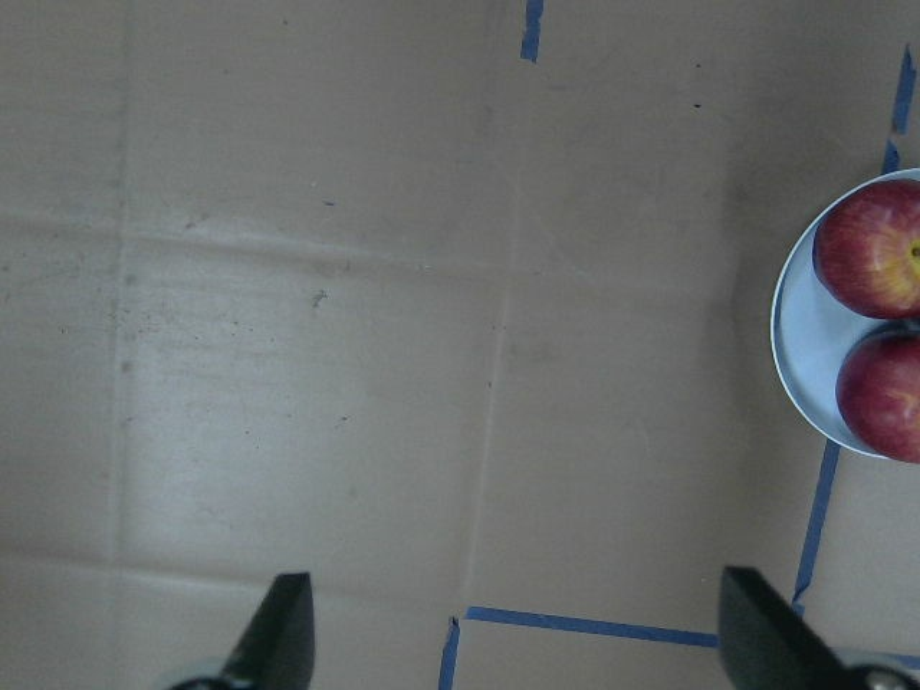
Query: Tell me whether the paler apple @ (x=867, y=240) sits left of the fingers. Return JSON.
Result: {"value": false}
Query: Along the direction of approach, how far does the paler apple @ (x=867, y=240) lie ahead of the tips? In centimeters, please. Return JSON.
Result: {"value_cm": 21.0}
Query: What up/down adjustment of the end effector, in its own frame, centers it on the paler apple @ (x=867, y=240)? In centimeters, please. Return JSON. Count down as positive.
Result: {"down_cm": -9.1}
